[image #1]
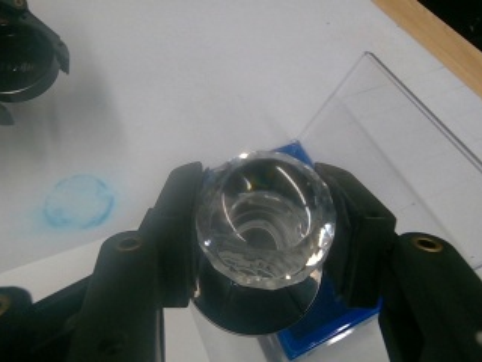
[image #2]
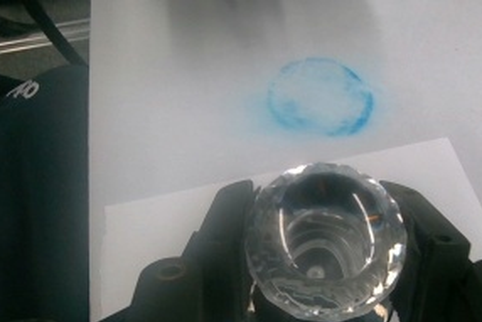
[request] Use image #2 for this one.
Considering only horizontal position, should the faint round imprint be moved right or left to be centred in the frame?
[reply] Left.
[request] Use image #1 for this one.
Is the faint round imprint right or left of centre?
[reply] Left.
